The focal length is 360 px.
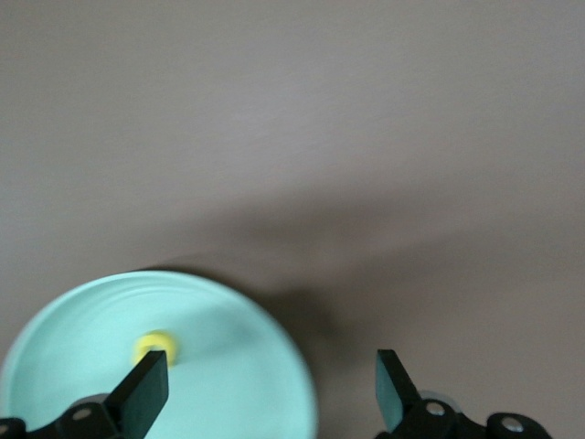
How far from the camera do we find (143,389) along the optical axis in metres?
0.125

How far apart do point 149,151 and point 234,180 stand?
0.187ft

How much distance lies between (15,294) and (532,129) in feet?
1.174

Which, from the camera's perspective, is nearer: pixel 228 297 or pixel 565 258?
pixel 228 297

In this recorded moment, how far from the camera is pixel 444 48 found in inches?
8.50

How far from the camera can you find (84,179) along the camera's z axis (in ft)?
0.745

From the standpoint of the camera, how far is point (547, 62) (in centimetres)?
21.8

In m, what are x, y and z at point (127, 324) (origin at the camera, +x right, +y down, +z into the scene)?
(-0.112, 0.067, 0.235)

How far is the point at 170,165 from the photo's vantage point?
226mm

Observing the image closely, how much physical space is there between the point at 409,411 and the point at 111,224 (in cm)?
20.7

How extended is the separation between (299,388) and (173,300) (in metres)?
0.098

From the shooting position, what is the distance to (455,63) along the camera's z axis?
217 mm

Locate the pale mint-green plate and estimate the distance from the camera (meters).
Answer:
[83, 347], 0.237 meters

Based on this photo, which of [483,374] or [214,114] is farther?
[483,374]

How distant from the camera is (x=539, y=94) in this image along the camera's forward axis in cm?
22.0

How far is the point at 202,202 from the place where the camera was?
0.230 metres

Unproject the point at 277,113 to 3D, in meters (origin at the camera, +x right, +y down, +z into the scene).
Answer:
(-0.011, -0.069, 0.221)
